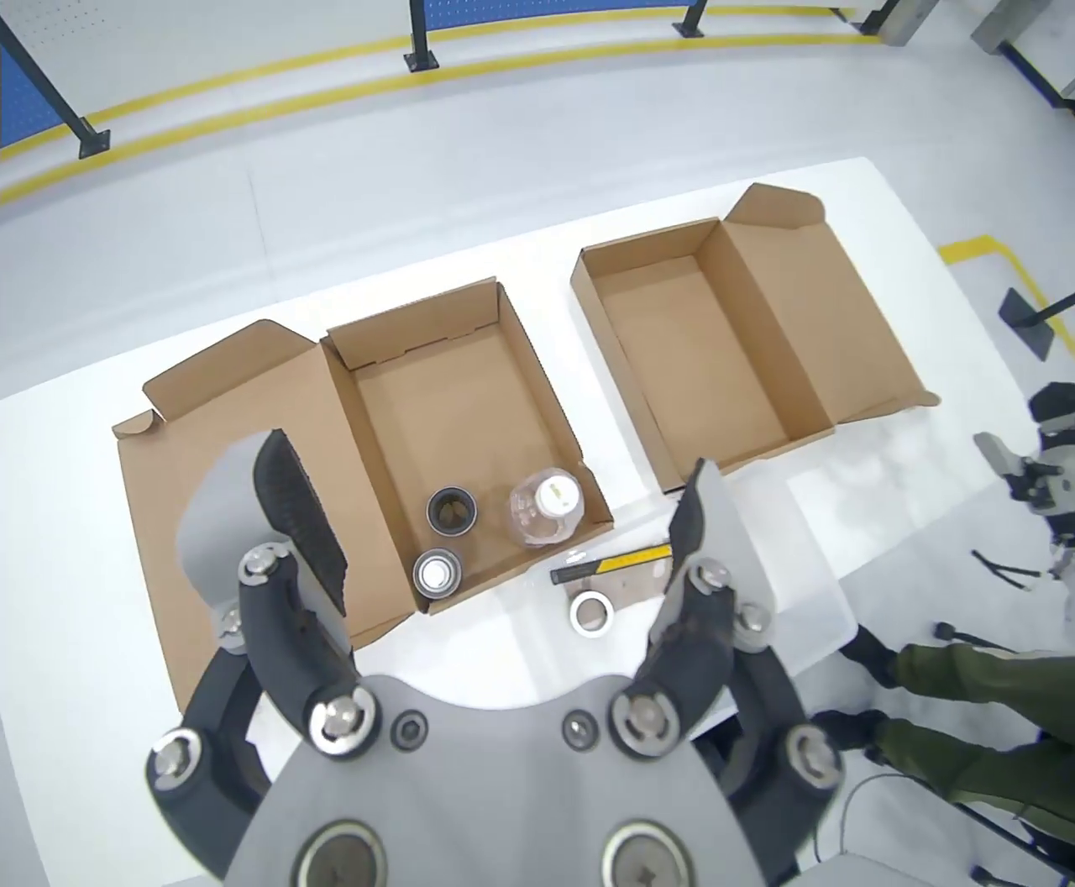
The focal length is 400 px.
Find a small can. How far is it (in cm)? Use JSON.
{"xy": [437, 574], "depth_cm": 35.6}
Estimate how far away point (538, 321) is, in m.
0.544
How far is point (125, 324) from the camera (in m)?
1.302
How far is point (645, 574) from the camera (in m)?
0.473
